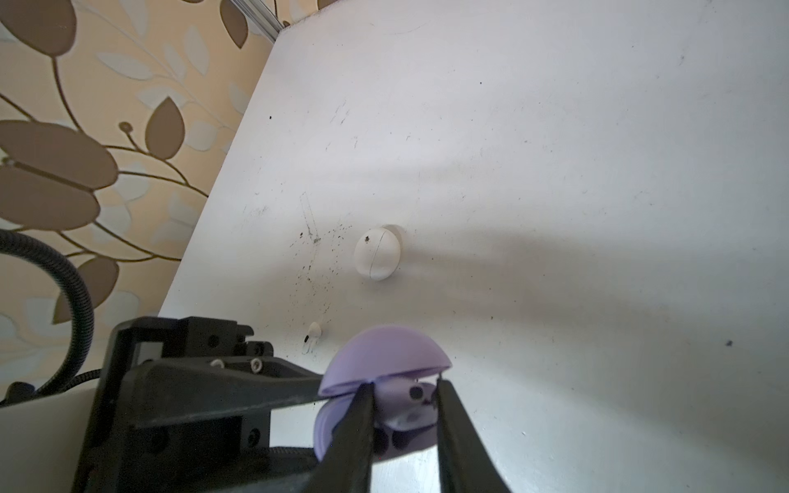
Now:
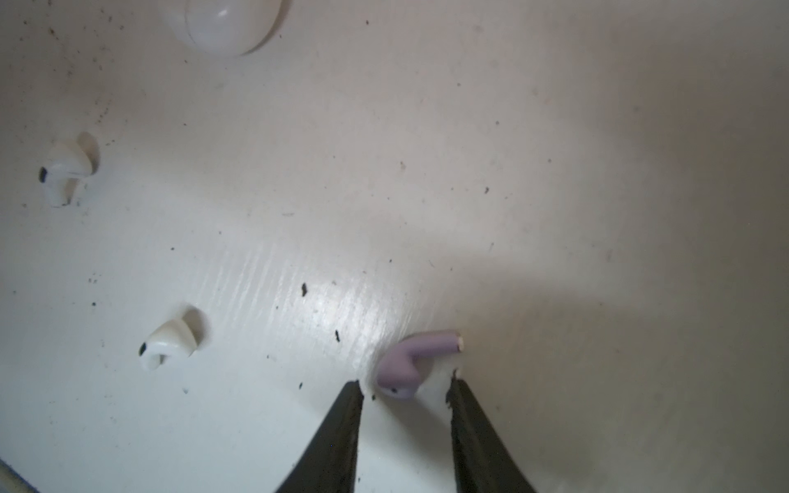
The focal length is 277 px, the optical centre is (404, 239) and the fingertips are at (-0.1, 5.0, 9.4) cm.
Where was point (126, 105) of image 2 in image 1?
[336, 304]
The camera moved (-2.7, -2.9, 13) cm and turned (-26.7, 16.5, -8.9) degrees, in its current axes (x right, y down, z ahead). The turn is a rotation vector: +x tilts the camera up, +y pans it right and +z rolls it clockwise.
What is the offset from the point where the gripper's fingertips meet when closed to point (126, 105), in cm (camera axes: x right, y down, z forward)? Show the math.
Match in image 1: (336, 304)
Lens distortion: small
Corrected for the turn = (336, 304) rotated by (26.7, -16.5, 8.9) degrees = (240, 152)
Disparity in x = 240 - 126 = 114 px
Pixels from centre = 240 - 404 = -164 px
Depth = (focal length * move right - pixels from centre * move ahead) / disparity = (277 * (-2.7) - (-164) * 13) / 114 = (-747.9 - (-2132)) / 114 = 1384.1 / 114 = 12.1 cm
Right of the camera: about -12.2 cm
Down from the camera: about -5.5 cm
From the fingertips = (right, down, depth) - fingertips = (-12.2, -5.5, 12.1) - (-0.1, 5.0, 9.4) = (-12.1, -10.5, 2.7) cm
If I closed now, would that point be between the fingertips? no
